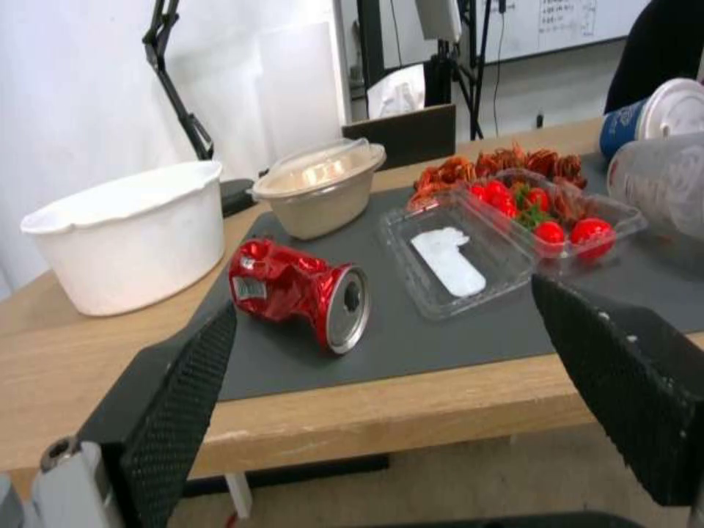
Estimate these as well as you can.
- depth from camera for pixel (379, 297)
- approximately 33.2 centimetres
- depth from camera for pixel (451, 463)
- approximately 110.8 centimetres
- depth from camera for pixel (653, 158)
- approximately 33.4 centimetres
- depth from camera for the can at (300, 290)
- approximately 27.8 centimetres
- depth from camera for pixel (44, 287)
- approximately 51.5 centimetres
